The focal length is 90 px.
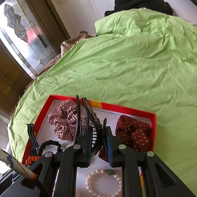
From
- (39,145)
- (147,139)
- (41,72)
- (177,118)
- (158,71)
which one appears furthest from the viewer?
(41,72)

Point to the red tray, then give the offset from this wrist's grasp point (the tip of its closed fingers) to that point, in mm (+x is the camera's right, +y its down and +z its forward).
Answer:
(153,129), offset (97, 7, 9)

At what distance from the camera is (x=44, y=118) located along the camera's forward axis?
223 millimetres

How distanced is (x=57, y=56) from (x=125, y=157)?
24.87 inches

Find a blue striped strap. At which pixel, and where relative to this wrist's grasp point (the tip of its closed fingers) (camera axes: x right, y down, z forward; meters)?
(32, 136), offset (-0.169, 0.049, 0.050)

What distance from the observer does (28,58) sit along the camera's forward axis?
60.1cm

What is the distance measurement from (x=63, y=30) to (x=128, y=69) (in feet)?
3.017

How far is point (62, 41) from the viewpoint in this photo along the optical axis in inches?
31.65

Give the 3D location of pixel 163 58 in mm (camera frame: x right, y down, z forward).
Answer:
(238, -150, 259)

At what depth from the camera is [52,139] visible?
7.42 inches

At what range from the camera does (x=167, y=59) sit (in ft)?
0.832

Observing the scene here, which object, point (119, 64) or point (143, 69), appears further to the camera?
point (119, 64)

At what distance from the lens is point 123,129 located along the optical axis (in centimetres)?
14.2

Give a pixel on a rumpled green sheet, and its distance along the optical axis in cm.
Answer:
[130, 68], 26.4 cm

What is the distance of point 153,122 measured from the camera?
14.7 cm

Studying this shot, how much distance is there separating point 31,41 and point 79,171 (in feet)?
3.174

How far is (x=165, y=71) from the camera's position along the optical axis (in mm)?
229

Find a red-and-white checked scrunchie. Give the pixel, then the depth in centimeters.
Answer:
(64, 121), 17.6 centimeters

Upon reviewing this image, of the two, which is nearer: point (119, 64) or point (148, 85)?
point (148, 85)

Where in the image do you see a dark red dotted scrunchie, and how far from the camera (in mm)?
(134, 133), 133 mm

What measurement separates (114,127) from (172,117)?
0.136m

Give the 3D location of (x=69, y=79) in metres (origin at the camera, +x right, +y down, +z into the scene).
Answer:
(-0.096, -0.065, 0.302)

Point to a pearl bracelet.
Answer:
(104, 184)
